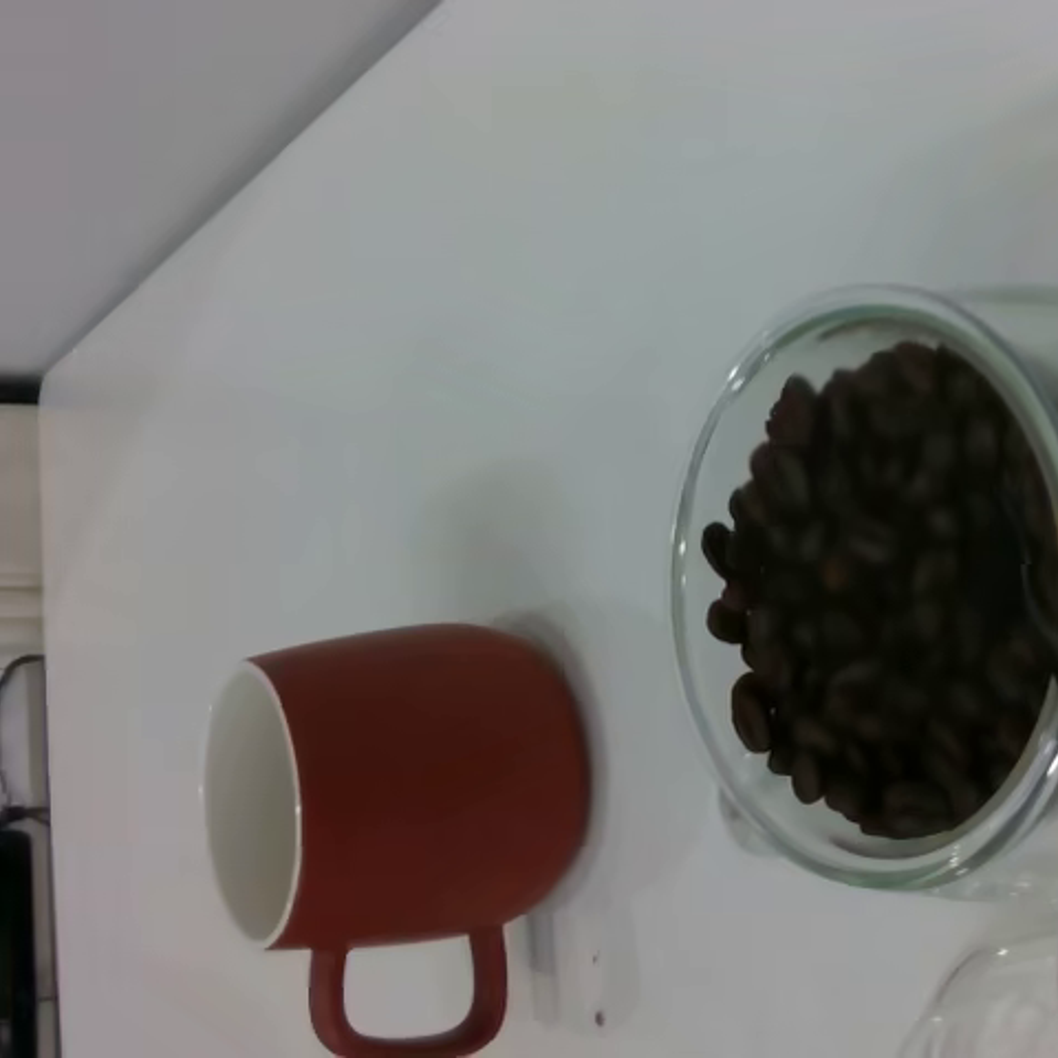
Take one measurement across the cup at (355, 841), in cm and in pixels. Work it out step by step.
True span: about 10.7 cm
Edges: (210, 841), (580, 841)
Span in the image = 580 - 210 = 370 px
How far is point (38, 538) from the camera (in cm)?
92.2
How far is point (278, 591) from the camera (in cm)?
58.0
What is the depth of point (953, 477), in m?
0.198
